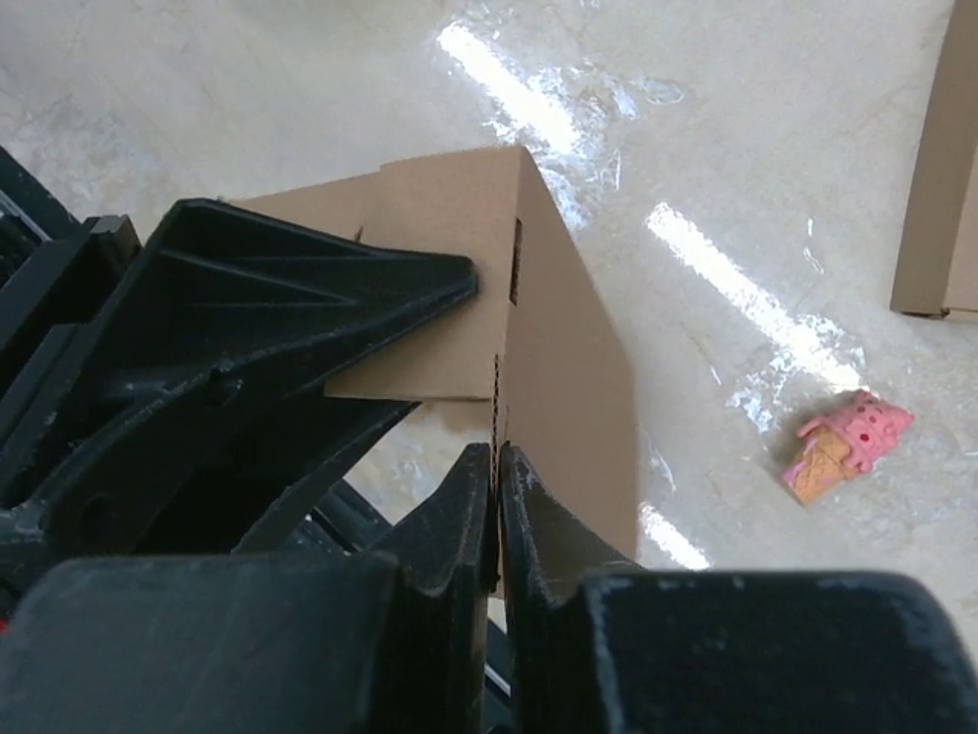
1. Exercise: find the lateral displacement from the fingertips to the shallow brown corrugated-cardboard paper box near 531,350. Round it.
1 centimetre right
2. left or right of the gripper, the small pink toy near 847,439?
Right
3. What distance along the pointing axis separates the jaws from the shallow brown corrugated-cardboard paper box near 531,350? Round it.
4 centimetres
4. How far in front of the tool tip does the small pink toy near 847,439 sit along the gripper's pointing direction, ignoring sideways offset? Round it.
10 centimetres
